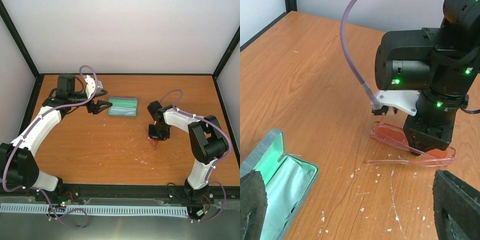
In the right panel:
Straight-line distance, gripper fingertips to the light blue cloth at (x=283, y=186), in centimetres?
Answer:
30.1 centimetres.
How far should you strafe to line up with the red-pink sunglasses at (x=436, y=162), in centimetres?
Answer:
15.4 centimetres to the right.
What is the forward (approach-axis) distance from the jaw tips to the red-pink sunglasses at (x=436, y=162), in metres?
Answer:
0.256 metres.
